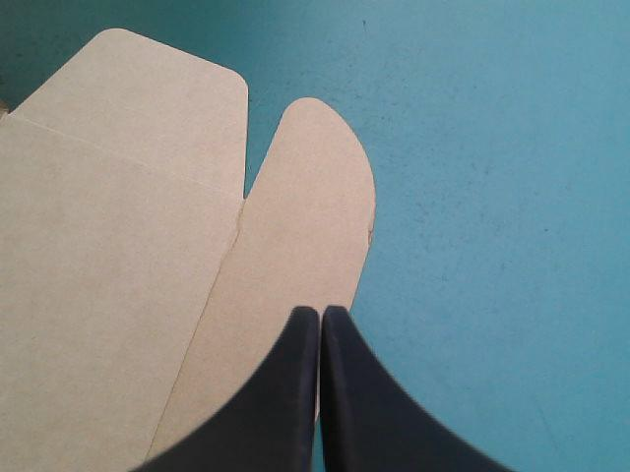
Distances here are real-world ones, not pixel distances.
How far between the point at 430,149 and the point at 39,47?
1.081 feet

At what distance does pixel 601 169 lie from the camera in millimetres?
373

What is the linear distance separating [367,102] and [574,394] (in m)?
0.256

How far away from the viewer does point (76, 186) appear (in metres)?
0.362

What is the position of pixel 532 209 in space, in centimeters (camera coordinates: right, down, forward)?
(16.3, -0.2, 36.5)

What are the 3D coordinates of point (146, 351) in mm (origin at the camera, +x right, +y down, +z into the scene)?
(-114, 95, 334)

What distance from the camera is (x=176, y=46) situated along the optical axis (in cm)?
40.5

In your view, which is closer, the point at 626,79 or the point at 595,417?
the point at 595,417

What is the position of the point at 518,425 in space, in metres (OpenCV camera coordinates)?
(0.136, 0.141, 0.327)

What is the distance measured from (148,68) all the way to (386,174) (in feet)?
0.691

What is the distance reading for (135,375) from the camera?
32.9 cm

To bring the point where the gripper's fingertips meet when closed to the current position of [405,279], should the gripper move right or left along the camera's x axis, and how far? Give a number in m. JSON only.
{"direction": "right", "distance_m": 0.065}

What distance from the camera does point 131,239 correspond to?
1.162ft

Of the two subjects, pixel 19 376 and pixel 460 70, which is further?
pixel 460 70

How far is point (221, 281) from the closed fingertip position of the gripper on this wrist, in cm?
24.1

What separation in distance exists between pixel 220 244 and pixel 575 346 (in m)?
0.259

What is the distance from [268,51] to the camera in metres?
0.403

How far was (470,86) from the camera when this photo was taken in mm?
393

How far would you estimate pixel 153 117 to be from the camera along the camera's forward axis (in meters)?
0.383

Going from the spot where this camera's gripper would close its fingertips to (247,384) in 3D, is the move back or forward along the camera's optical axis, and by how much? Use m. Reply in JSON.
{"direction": "back", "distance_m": 0.039}

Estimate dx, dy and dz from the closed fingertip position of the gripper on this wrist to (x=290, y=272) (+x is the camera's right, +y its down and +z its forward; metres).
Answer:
(-0.018, 0.012, 0.232)

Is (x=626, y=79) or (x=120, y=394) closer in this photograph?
(x=120, y=394)

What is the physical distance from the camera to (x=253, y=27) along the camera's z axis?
0.409 meters

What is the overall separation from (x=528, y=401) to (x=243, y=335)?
198mm

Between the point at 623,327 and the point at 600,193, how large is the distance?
99 millimetres
